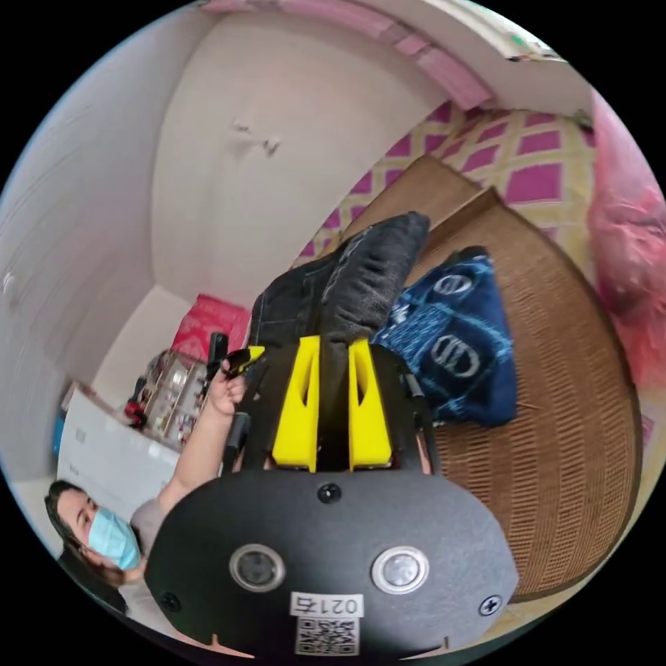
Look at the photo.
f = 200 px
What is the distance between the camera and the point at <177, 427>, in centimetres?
roughly 215.6 cm
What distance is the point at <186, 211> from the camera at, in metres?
roughly 1.584 m
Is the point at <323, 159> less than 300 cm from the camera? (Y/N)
Y
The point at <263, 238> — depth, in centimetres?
roughly 180.1 cm
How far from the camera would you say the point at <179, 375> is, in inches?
roughly 93.5 in
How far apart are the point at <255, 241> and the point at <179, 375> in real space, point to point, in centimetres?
roughly 211.7 cm
